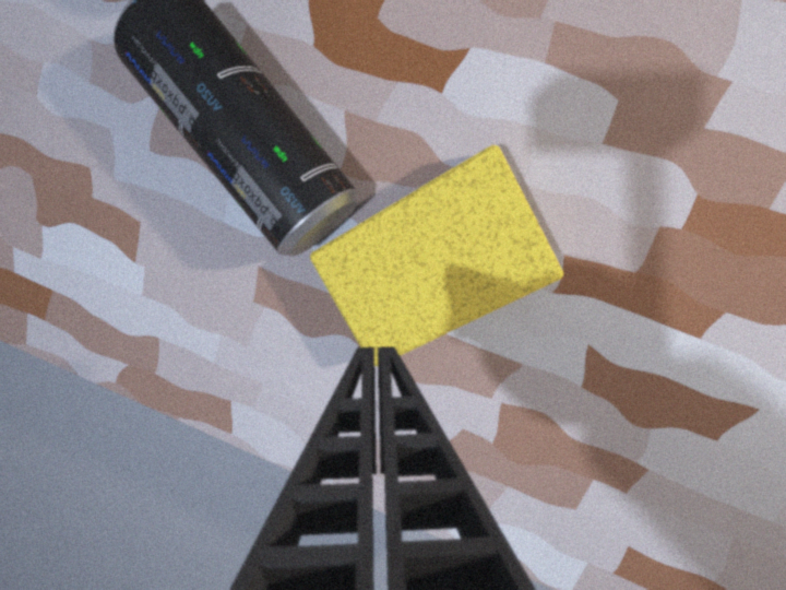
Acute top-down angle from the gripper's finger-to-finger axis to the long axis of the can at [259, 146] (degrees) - 51 degrees
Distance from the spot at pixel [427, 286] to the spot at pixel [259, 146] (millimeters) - 105 millimeters
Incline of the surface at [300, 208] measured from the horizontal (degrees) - 13 degrees
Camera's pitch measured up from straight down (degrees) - 17 degrees
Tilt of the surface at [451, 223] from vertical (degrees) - 90 degrees
